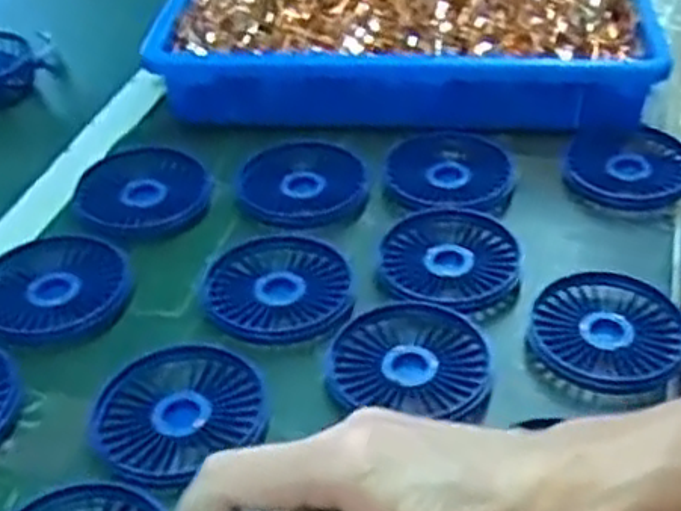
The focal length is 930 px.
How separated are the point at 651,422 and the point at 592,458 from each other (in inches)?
1.21

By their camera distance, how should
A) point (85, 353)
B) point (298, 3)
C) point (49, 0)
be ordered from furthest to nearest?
1. point (49, 0)
2. point (298, 3)
3. point (85, 353)

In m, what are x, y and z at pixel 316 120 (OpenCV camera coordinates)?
(-0.017, -0.097, 0.672)

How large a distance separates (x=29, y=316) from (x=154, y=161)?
16.1cm

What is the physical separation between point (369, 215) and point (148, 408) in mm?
200

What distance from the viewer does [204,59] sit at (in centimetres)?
65.4

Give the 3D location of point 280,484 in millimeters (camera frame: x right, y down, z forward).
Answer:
(-19, 72, 293)

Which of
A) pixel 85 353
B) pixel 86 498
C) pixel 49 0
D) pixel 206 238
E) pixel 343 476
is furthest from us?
pixel 49 0

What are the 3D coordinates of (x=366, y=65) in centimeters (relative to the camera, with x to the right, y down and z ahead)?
(1.8, -12.9, 63.9)

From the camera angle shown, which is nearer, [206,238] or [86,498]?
[86,498]

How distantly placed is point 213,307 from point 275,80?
0.192 meters

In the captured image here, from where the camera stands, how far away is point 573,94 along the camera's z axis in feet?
2.074

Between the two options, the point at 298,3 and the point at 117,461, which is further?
the point at 298,3

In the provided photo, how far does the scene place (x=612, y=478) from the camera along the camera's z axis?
0.291 m

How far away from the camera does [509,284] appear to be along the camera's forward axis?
21.27 inches

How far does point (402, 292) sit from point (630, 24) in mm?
295

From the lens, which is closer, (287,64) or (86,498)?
(86,498)

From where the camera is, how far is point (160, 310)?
54.3 centimetres

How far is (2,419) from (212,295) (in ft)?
0.424

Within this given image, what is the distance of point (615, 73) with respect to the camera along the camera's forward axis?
617 millimetres

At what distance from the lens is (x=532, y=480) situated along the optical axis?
11.46 inches

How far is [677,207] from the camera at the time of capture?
59.2 centimetres

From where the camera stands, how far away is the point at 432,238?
0.571 meters
